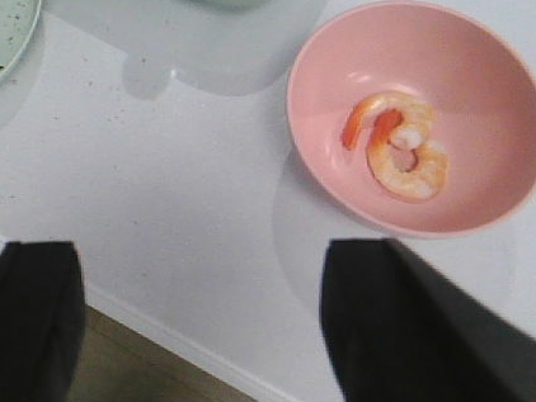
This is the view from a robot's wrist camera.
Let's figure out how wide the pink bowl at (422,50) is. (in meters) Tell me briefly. It measures about 0.132 meters.
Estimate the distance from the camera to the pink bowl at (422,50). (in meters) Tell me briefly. It's 0.367 meters away.
